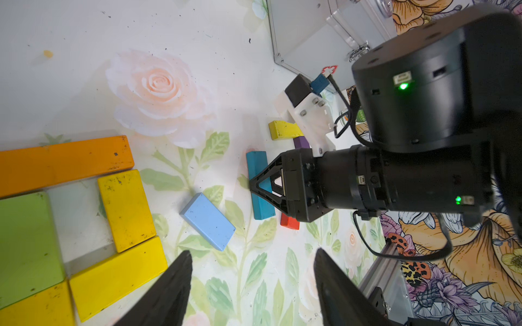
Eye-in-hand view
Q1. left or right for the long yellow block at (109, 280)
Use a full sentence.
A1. With respect to the fingers, the long yellow block at (109, 280) is located on the left.

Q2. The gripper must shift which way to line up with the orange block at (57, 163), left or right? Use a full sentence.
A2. Compared with the jaws, the orange block at (57, 163) is off to the left.

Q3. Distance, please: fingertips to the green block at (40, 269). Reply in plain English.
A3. Straight-line range from the fingertips to the green block at (40, 269): 144 millimeters.

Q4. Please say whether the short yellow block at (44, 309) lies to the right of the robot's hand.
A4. Nope.

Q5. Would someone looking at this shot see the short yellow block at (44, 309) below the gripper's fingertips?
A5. Yep.

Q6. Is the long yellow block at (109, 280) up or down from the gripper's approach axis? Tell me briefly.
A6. Go down.

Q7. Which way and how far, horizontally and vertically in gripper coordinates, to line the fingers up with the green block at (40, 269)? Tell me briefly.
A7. You'd move 141 millimeters left and 28 millimeters down.

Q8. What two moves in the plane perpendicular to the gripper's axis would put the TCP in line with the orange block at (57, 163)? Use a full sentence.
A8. It's 147 millimeters left and 23 millimeters up in the gripper's frame.

